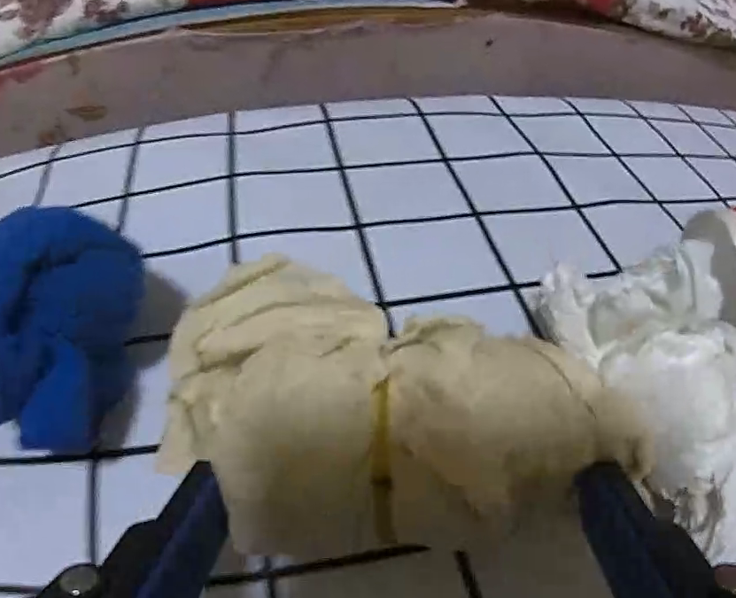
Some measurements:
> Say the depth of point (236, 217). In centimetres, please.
approximately 20.0 cm
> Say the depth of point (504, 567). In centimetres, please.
approximately 11.6 cm
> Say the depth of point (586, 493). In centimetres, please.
approximately 9.7 cm
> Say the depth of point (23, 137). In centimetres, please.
approximately 27.6 cm
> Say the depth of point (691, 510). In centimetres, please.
approximately 9.8 cm
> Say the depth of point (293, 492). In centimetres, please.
approximately 10.4 cm
